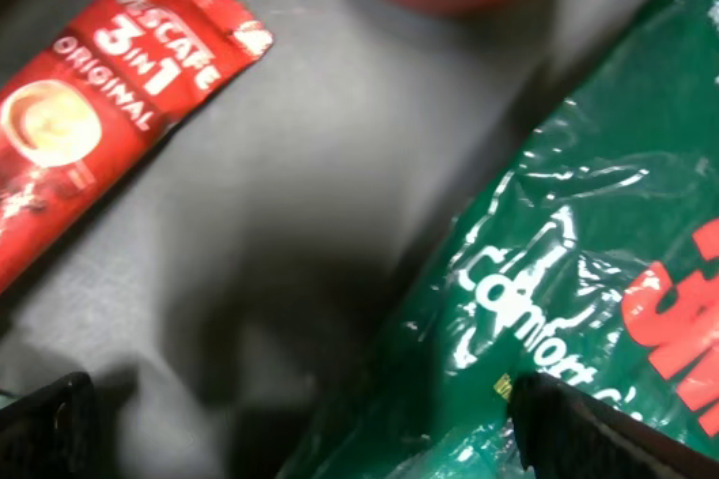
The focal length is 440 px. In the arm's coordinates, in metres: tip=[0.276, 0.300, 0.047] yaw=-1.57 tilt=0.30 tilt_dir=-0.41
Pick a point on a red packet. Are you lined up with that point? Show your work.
Red packet: pixel (152, 48)
Going straight down, the gripper lands at: (296, 340)
Error right in the picture ≈ -0.033 m
Error up in the picture ≈ 0.074 m
Picture right, in the arm's axes = (cos(yaw), sin(yaw)) = (cos(-1.57), sin(-1.57)) = (0.001, -1.000)
Picture up, in the arm's axes = (-sin(yaw), cos(yaw)) = (1.000, 0.001)
Move = error right * picture right + error up * picture up = -0.033 * (0.001, -1.000) + 0.074 * (1.000, 0.001) = (0.074, 0.033) m
Target = tip + move = (0.276, 0.300) + (0.074, 0.033) = (0.350, 0.333) m
Distance to move = sqrt(0.074^2 + 0.033^2) = 0.081 m
Lined up (within 0.02 m)? 0.081 >= 0.02, so no
